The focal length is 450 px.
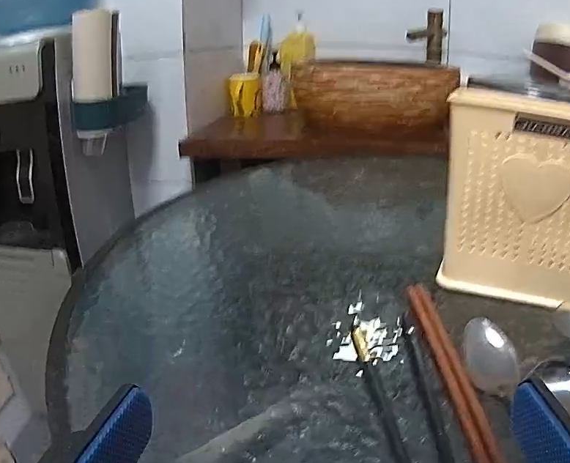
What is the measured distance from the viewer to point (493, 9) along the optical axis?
1068mm

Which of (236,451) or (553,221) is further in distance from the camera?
(553,221)

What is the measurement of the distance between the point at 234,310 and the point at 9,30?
0.82 metres

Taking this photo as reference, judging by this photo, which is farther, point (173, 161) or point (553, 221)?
point (173, 161)

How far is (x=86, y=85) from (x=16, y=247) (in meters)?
0.38

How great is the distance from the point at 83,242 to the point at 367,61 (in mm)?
842

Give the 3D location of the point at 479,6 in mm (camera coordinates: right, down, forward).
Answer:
(532, -648, 1075)

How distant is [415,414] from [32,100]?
31.24 inches

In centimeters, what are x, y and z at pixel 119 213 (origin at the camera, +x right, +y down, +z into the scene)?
(-39.4, -4.5, 101.9)

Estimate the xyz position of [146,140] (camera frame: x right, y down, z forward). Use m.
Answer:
(-0.326, -0.214, 1.007)

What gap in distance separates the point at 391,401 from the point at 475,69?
117.2cm

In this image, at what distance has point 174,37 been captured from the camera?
0.90 meters

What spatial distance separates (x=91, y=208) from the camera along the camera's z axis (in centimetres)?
90.0

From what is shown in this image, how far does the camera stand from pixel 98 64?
2.406 feet

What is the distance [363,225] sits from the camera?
1.595ft

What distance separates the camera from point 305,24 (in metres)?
1.21

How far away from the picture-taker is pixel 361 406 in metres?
0.24

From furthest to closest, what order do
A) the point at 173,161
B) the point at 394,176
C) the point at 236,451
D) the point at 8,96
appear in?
the point at 173,161 > the point at 8,96 > the point at 394,176 > the point at 236,451

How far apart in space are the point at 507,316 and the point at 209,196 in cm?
40.6

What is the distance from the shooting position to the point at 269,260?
41.7cm

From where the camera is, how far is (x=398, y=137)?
878 millimetres

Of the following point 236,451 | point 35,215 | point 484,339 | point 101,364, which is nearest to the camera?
point 236,451
